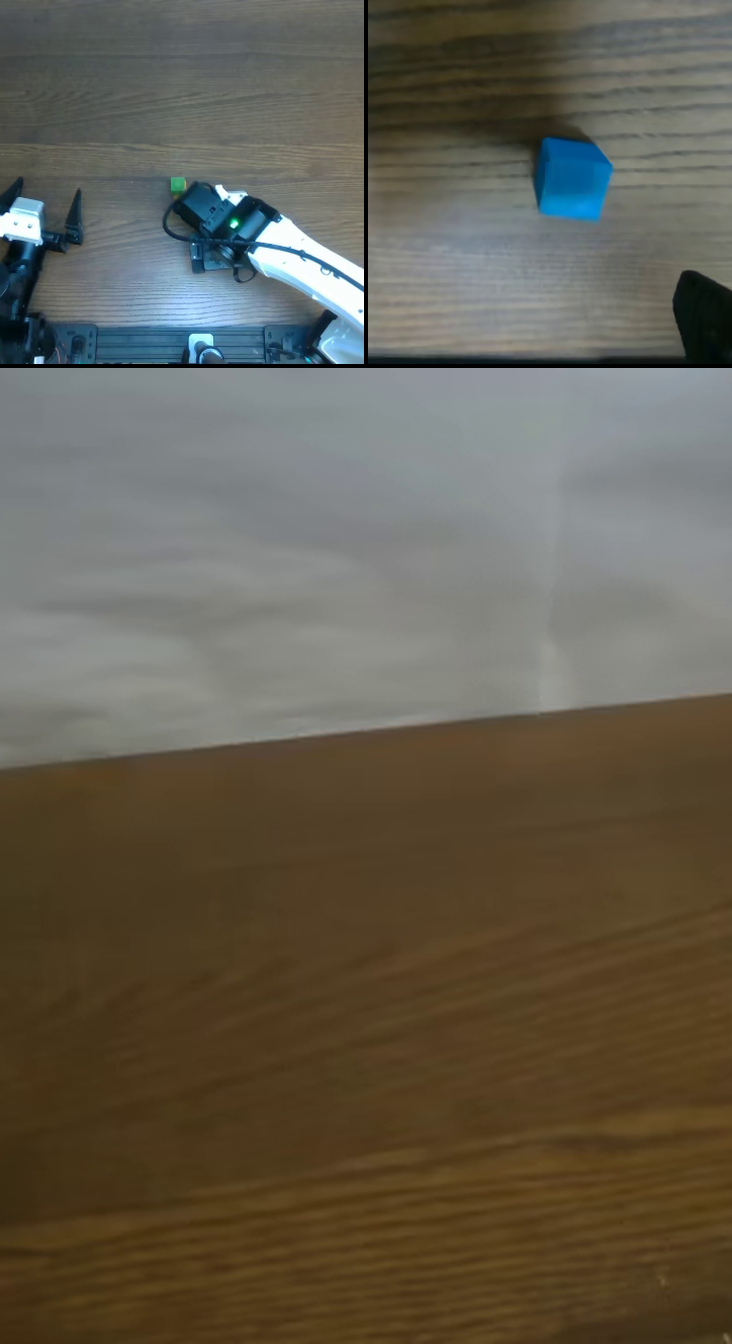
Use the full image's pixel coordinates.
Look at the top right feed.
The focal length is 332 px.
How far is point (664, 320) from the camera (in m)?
0.200
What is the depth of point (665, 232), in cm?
17.3
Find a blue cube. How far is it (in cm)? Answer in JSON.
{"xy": [571, 179], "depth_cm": 12.9}
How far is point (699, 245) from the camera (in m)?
0.177
